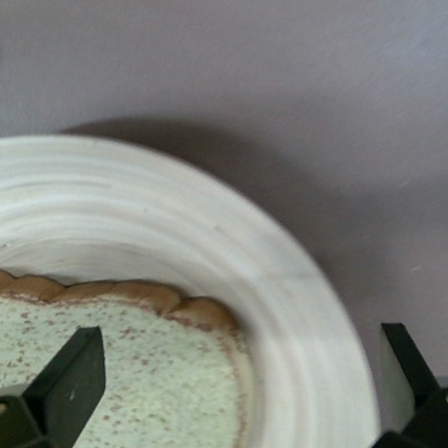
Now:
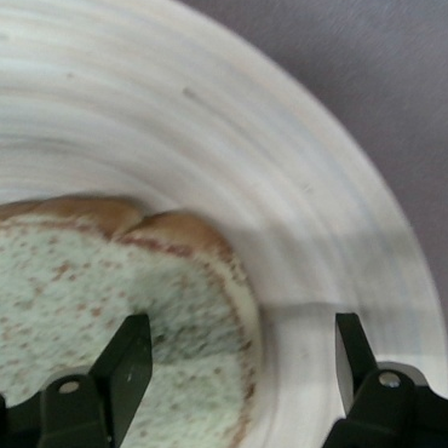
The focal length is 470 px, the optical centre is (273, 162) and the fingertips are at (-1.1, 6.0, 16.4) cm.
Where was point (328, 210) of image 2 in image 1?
[302, 309]
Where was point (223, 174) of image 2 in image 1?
[236, 278]
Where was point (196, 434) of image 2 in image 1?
out of view
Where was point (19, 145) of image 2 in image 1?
[107, 246]
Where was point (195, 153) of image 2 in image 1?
[219, 263]
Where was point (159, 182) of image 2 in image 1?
[194, 278]
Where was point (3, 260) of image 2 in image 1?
[89, 322]
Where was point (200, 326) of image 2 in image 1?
[212, 379]
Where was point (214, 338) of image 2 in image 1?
[221, 388]
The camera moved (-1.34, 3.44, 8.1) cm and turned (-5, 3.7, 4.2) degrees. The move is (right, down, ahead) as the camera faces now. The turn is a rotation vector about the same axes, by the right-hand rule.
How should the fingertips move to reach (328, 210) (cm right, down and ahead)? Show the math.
Same point in image 1: (302, 309)
Lens distortion: small
With the camera's turn undone = (302, 309) rotated by (5, -3.7, -4.2) degrees = (280, 263)
Parallax in y = 263 - 210 = 53 px
Pixels from centre = 263 - 162 = 101 px
Depth = (focal length × move down - pixels from centre × move ahead) / parallax = (470 × 3.44 - 101 × 8.1) / 53 = (1616.8 - 818.1) / 53 = 798.7 / 53 = 15.1 cm
Right of the camera = (x - centre x) × depth / focal length = (328 - 273) × 15.1 / 470 = 1.8 cm
Down from the camera = (y - centre y) × depth / focal length = (210 - 162) × 15.1 / 470 = 1.5 cm
From the fingertips = (right, down, depth) - fingertips = (1.8, 1.5, 15.1) - (-1.1, 6.0, 16.4) = (2.9, -4.5, -1.3) cm
Between the fingers? no
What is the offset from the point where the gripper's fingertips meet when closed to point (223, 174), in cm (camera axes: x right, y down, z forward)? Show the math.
Same point in image 1: (236, 278)
Lens distortion: small
With the camera's turn undone = (236, 278) rotated by (5, -3.7, -4.2) degrees = (213, 239)
Parallax in y = 239 - 174 = 65 px
Pixels from centre = 239 - 162 = 77 px
Depth = (focal length × move down - pixels from centre × move ahead) / parallax = (470 × 3.44 - 77 × 8.1) / 65 = (1616.8 - 623.7) / 65 = 993.1 / 65 = 15.3 cm
Right of the camera = (x - centre x) × depth / focal length = (223 - 273) × 15.3 / 470 = -1.6 cm
Down from the camera = (y - centre y) × depth / focal length = (174 - 162) × 15.3 / 470 = 0.4 cm
From the fingertips = (right, down, depth) - fingertips = (-1.6, 0.4, 15.3) - (-1.1, 6.0, 16.4) = (-0.5, -5.6, -1.1) cm
Between the fingers? no
